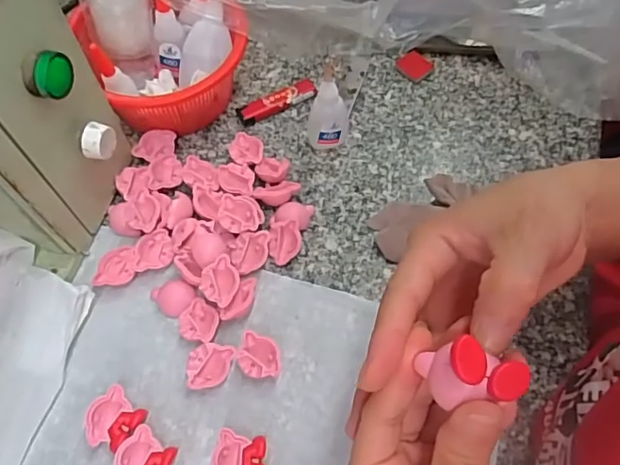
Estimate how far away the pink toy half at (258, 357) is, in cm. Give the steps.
Edge pixels: (254, 332), (254, 378)
True span across the line of sight ≈ 3.3 cm
Apparent span = 378 − 332 = 46 px
Focal length ≈ 530 px
Depth = focal length × true span / apparent span = 530 × 3.3 / 46 = 38.0 cm
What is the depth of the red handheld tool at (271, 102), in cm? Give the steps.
Edge pixels: (239, 118), (314, 84)
True span across the line of sight ≈ 7.6 cm
Apparent span = √((314 − 239)² + (118 − 84)²) = 82 px
Depth = focal length × true span / apparent span = 530 × 7.6 / 82 = 49.1 cm
